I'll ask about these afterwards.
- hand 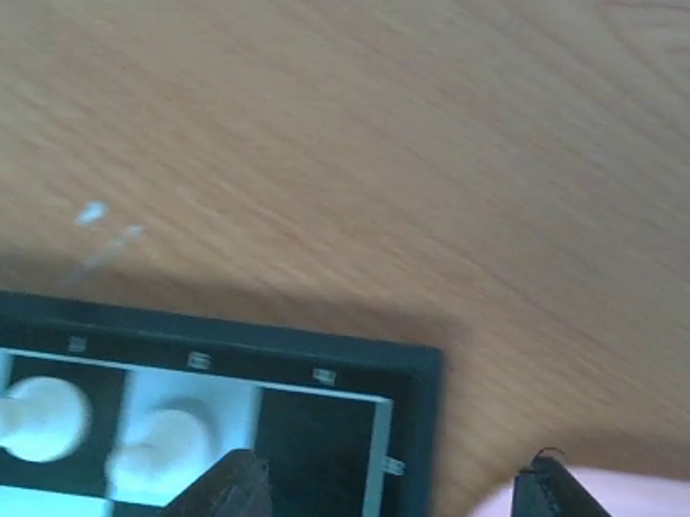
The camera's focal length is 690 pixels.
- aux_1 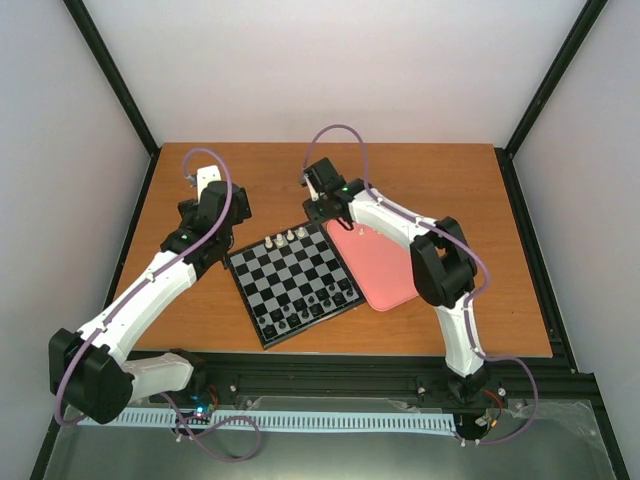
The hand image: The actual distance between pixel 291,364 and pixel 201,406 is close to 0.025 metres.
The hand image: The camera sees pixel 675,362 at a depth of 0.187 metres.
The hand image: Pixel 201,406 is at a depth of 0.173 metres.
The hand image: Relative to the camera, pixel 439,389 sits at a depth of 0.172 metres.
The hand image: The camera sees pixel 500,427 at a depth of 0.186 metres.
